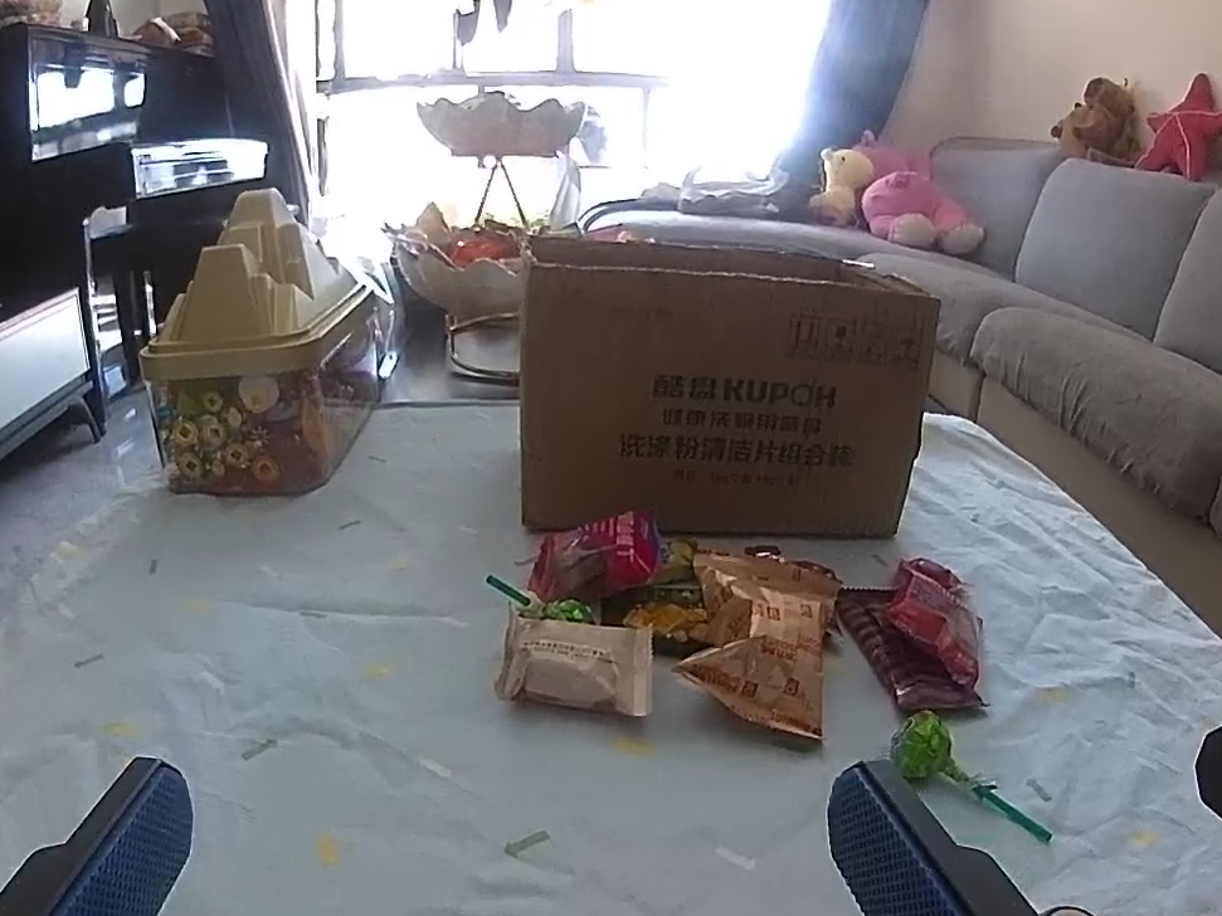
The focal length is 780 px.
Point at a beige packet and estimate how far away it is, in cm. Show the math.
Pixel: (577, 666)
Edge pixels: (503, 652), (652, 679)
Span in the image = √((652 − 503)² + (679 − 652)²) = 151 px
Actual span ≈ 6.0 cm
Depth = focal length × actual span ÷ span in the image = 780 × 6.0 ÷ 151 = 31.0 cm
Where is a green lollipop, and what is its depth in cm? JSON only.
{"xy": [923, 744], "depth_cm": 25.3}
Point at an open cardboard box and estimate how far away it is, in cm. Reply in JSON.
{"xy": [721, 395], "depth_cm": 39.2}
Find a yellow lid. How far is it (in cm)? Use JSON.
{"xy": [251, 298], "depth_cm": 44.0}
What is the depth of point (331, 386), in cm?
50.9
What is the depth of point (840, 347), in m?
0.376
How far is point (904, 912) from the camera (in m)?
0.078
